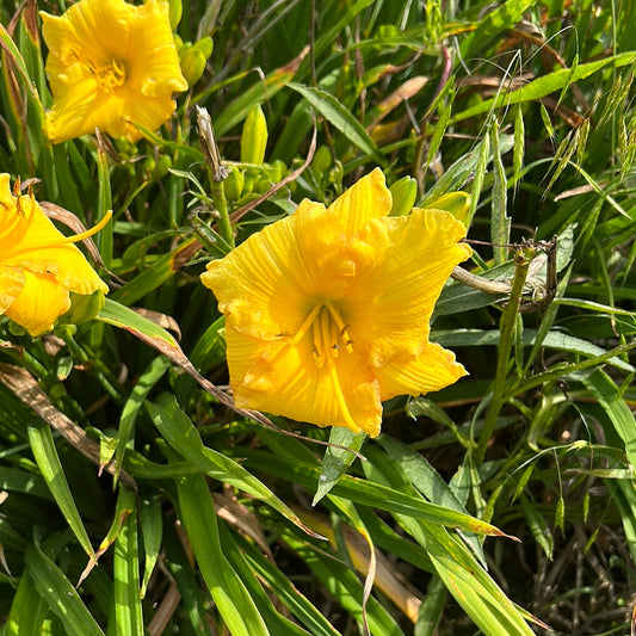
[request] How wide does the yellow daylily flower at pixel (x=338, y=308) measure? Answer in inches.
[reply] 4.0in
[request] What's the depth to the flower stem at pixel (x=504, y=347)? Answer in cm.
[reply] 49.4cm
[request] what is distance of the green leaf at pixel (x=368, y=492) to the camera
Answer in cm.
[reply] 49.6cm
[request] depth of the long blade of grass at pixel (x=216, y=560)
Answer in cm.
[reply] 49.8cm
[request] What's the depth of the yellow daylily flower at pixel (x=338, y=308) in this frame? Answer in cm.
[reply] 45.4cm
